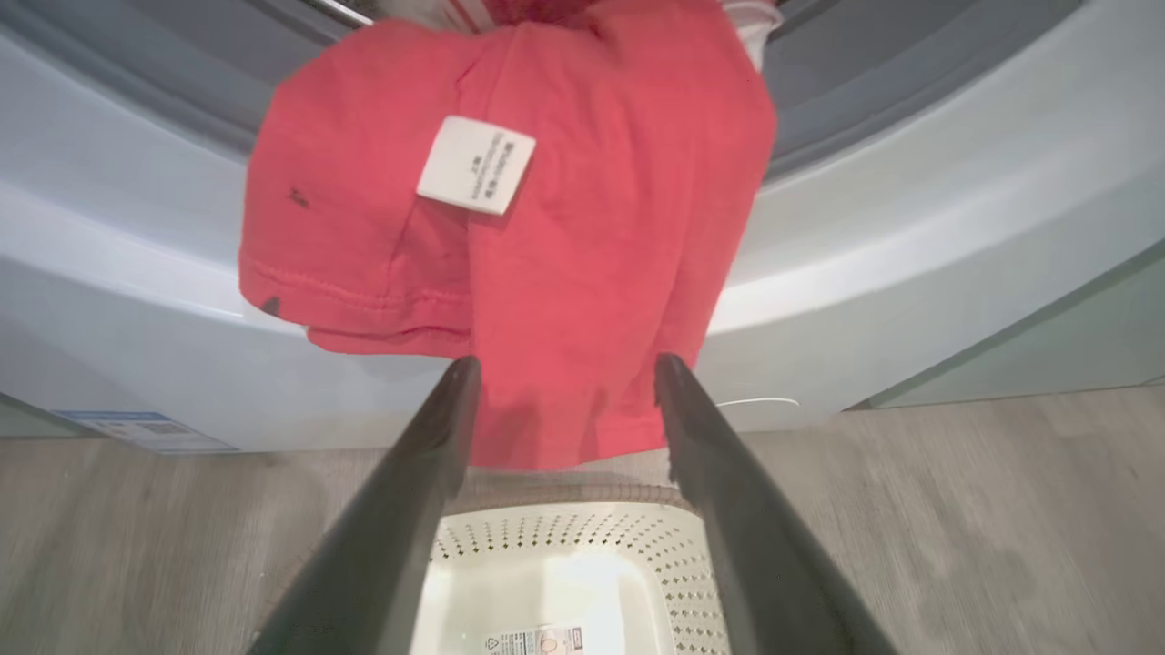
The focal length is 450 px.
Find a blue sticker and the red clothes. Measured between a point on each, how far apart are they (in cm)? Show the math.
Blue sticker: pixel (146, 428), depth ≈ 32.0 cm
Red clothes: pixel (546, 227), depth ≈ 14.8 cm
Offset in the image plane ≈ 33.3 cm
Depth offset = 32.0 − 14.8 = 17.2 cm
Distance = √(offset in the image plane² + depth offset²) = √(33.3² + 17.2²) = 37.5 cm
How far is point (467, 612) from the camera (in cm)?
36.6
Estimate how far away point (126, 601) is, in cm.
35.3
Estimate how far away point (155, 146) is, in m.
0.134
